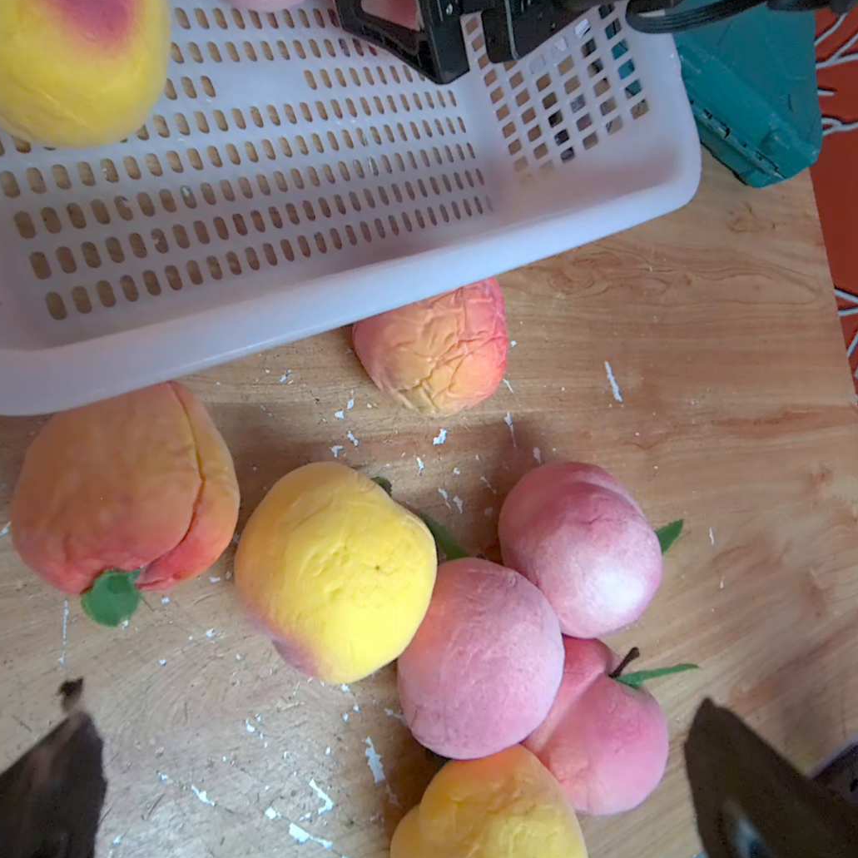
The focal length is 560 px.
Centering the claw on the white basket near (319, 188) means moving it 1 inch left and 2 inches up.
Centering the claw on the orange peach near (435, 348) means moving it 1 inch right and 0 inches up.
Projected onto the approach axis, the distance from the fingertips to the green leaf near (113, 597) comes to 3 inches.
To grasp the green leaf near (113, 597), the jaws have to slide left.
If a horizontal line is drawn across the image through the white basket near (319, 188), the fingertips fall below it.
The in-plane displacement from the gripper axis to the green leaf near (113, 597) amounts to 3 inches left and 2 inches down.
